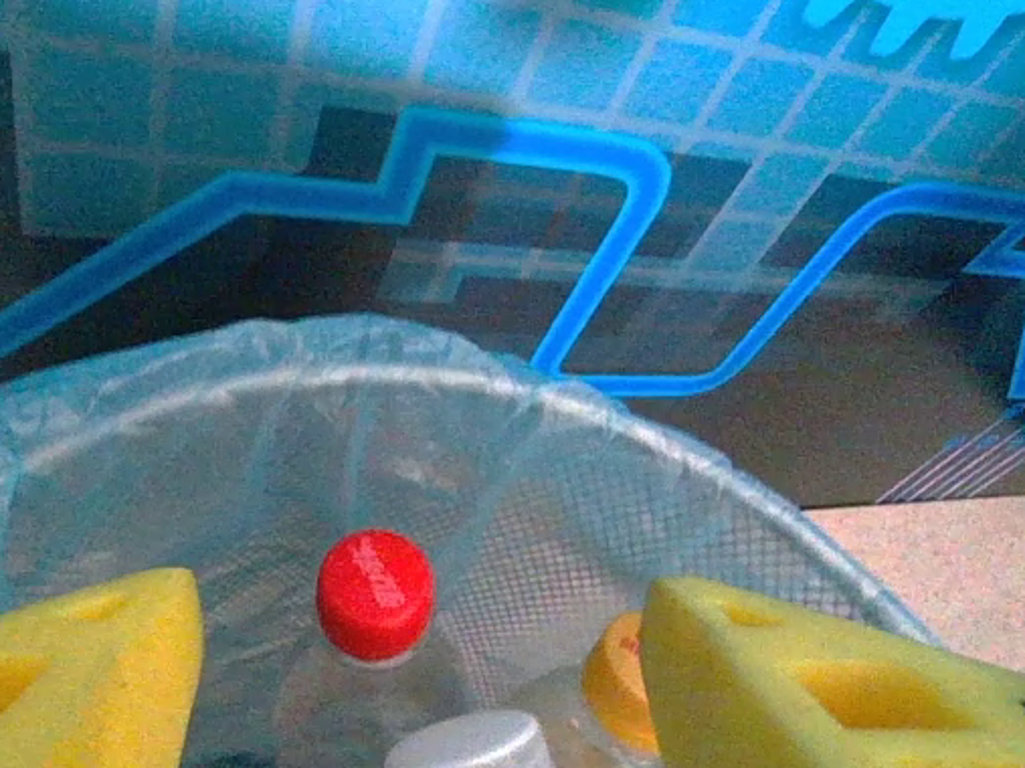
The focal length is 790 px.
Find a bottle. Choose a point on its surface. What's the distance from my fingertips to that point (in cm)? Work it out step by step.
Where the fingertips would meet: at (419, 615), depth: about 9.3 cm
Bottle: at (375, 680), depth: about 20.2 cm
Ahead = object depth - fingertip depth = 20.2 - 9.3 = 10.9 cm
Right of the fingertips: about -1.0 cm
Down from the fingertips: about 5.7 cm
Total distance = sqrt(ahead^2 + right^2 + down^2) = sqrt(10.9^2 + (-1.0)^2 + 5.7^2) = 12.3 cm
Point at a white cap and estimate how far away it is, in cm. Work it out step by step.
Location: (474, 762)
Edge pixels: (387, 760), (550, 760)
Apparent size = 550 - 387 = 163 px
True size: about 3.9 cm
Depth = focal length * true size / apparent size = 790 * 3.9 / 163 = 18.9 cm
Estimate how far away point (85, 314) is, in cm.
28.9
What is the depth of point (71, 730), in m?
0.062
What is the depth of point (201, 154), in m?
0.250
